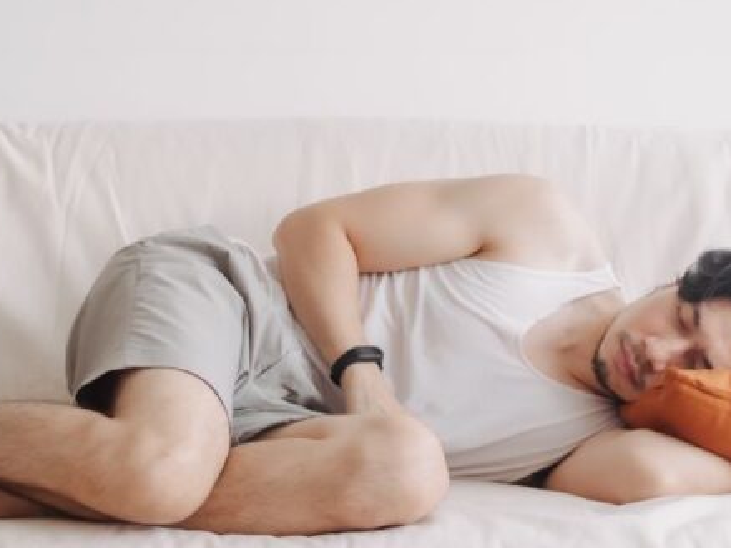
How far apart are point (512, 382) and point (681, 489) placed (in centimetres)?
32

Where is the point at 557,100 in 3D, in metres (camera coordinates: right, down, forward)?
(0.35, -0.31, 2.62)

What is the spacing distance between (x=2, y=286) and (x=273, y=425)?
0.58 meters

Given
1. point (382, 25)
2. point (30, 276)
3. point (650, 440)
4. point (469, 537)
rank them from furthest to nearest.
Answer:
1. point (382, 25)
2. point (30, 276)
3. point (650, 440)
4. point (469, 537)

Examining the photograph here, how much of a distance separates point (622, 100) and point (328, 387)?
931 mm

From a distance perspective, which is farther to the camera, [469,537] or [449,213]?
[449,213]

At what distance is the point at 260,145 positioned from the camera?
90.7 inches

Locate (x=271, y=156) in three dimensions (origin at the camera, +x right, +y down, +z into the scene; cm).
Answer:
(-15, -19, 229)

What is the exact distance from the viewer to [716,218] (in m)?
2.26

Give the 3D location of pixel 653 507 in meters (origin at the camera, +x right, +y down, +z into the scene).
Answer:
(0.32, 0.26, 1.61)

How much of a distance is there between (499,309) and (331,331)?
0.79 ft

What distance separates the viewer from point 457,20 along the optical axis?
261cm

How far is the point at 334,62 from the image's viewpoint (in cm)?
261

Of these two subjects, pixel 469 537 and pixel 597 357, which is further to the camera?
pixel 597 357

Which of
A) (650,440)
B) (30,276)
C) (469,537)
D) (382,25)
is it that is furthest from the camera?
(382,25)

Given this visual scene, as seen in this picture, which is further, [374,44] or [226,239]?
[374,44]

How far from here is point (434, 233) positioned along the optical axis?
206 centimetres

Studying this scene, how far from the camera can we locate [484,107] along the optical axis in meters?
2.62

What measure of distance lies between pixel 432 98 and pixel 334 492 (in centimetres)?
121

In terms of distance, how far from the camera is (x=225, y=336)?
1821 millimetres

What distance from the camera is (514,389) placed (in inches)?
77.4

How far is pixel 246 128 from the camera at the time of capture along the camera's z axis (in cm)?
233

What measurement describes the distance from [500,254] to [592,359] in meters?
0.20
